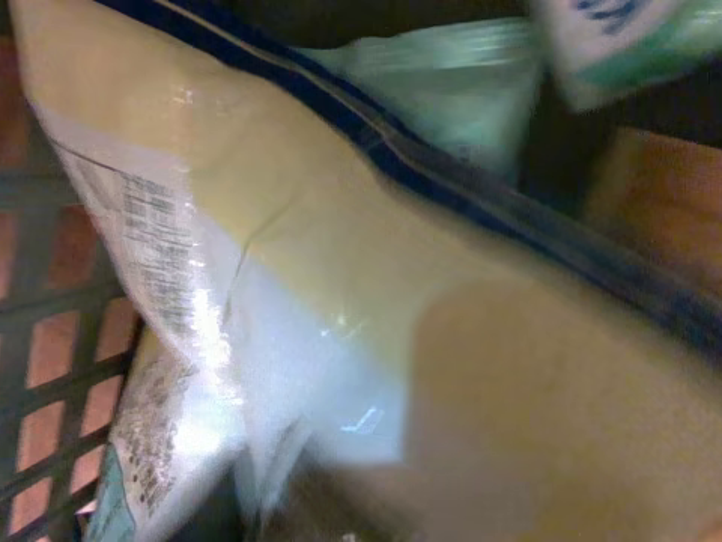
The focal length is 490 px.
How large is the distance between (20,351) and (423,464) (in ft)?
0.386

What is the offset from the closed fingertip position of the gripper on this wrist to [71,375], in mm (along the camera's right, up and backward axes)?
(-87, 1, -55)

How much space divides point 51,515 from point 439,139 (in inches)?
7.64

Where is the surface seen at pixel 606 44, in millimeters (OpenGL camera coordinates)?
(47, 43, -94)

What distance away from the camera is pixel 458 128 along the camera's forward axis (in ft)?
0.379

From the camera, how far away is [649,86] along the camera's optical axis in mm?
95

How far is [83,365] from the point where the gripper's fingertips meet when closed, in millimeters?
102

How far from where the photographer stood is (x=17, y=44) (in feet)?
0.294

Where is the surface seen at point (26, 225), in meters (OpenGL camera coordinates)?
(-0.079, 0.011, -0.110)

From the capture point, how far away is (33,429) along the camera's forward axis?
0.147m

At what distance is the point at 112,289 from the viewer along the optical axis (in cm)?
14.5

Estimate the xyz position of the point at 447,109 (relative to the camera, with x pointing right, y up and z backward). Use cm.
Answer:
(2.0, 3.8, -11.5)

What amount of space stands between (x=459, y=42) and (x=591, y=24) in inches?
1.17

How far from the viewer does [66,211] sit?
0.118 metres

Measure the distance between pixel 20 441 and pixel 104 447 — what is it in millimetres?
45

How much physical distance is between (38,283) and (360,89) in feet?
0.313

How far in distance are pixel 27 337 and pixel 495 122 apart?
133 millimetres

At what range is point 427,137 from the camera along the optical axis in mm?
117

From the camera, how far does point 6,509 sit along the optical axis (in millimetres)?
154

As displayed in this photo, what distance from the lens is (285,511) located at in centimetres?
6.8
